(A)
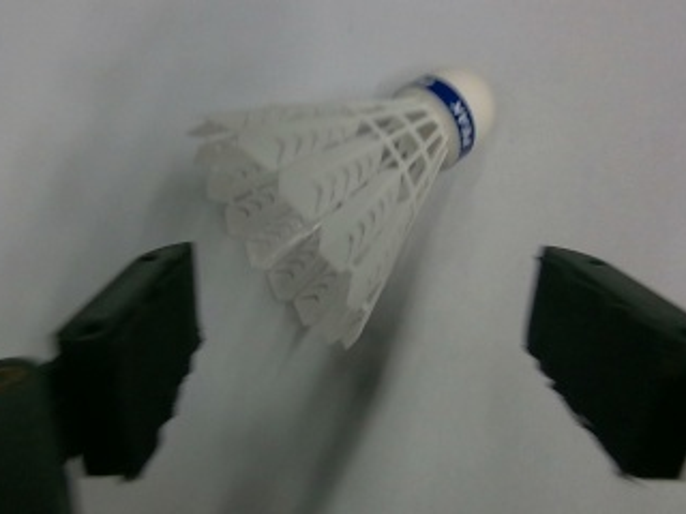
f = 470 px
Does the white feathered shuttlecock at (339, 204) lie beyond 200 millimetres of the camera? no
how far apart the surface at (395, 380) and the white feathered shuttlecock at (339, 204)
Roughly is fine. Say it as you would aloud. seventy-three millimetres
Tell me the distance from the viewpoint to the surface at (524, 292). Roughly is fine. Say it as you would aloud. one hundred forty-eight millimetres
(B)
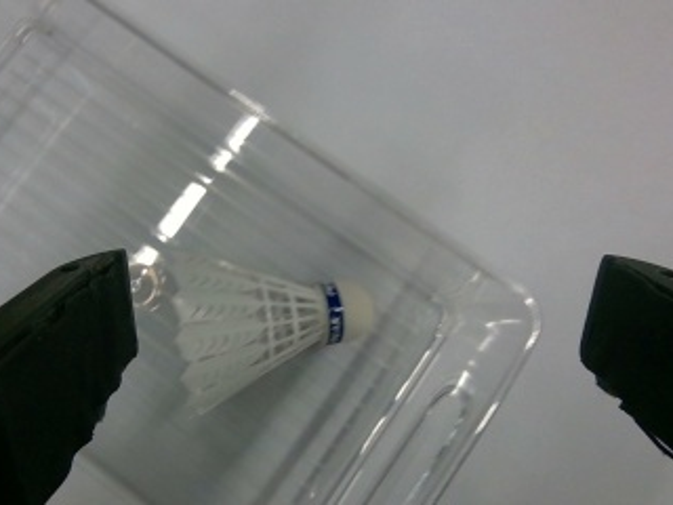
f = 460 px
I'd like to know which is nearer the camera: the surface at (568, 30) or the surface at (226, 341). the surface at (226, 341)
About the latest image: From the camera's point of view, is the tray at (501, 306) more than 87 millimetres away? yes
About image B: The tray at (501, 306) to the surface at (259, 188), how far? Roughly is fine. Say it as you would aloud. one hundred twenty-four millimetres
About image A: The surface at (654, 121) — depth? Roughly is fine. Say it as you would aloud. one hundred fifty-four millimetres
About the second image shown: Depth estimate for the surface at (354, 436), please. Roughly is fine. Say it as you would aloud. two hundred one millimetres
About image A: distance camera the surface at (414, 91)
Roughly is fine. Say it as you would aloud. one hundred twenty-two millimetres
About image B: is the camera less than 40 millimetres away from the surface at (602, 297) no
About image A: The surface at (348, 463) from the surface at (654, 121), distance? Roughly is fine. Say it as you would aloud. one hundred forty-six millimetres
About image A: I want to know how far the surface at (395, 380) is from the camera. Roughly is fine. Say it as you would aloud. one hundred forty-three millimetres
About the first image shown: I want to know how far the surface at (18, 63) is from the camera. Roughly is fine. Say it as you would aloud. one hundred thirty-six millimetres
